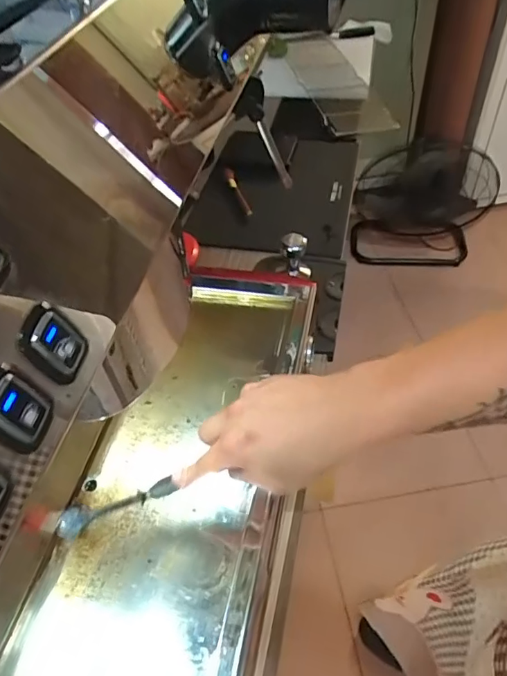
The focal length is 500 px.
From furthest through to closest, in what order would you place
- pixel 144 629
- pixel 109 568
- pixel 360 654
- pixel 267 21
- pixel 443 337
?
pixel 443 337, pixel 360 654, pixel 144 629, pixel 109 568, pixel 267 21

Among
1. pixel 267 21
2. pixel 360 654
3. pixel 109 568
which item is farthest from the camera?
pixel 360 654

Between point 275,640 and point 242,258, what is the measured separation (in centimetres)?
59.4

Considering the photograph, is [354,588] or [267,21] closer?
[267,21]

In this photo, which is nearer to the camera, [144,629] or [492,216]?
[144,629]

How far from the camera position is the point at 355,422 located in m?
0.337

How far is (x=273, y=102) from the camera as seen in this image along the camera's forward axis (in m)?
1.347

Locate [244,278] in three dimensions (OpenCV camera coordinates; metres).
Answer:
(-0.011, -0.074, 0.625)

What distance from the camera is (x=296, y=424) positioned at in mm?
340

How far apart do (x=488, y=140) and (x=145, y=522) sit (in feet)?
5.566

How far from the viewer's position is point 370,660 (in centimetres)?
116.5

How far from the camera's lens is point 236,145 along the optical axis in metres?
0.966

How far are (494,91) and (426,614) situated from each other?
1.457 meters

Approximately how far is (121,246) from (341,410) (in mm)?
1476

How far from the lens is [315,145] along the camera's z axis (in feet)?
3.595

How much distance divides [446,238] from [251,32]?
182.8 centimetres

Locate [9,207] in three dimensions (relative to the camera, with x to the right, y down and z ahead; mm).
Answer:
(-729, -390, 1497)

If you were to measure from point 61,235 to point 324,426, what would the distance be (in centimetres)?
145.8

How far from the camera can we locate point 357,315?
190.8 centimetres

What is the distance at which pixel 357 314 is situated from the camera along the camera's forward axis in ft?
6.260

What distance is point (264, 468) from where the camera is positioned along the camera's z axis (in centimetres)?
34.8

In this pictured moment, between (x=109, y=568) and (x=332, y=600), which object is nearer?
(x=109, y=568)

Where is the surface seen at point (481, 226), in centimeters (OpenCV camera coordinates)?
(88.6, -43.4, 194.4)
